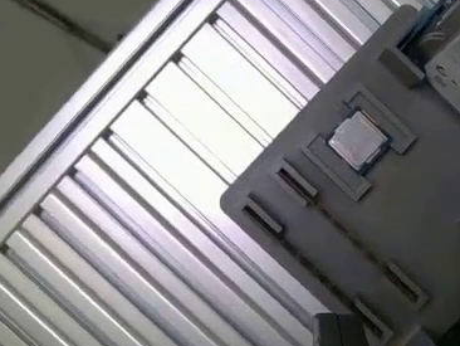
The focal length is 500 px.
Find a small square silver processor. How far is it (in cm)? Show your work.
Position in the image: (357, 141)
Edges: (340, 124), (375, 158)
Size in pixels = sqrt((375 - 340)^2 + (158 - 124)^2) = 49 px
Actual size: about 3.5 cm
Distance from the camera = focal length * actual size / size in pixels = 500 * 3.5 / 49 = 35.7 cm
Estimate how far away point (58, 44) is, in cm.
110.5
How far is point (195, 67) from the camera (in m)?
0.372
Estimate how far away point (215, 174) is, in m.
0.374
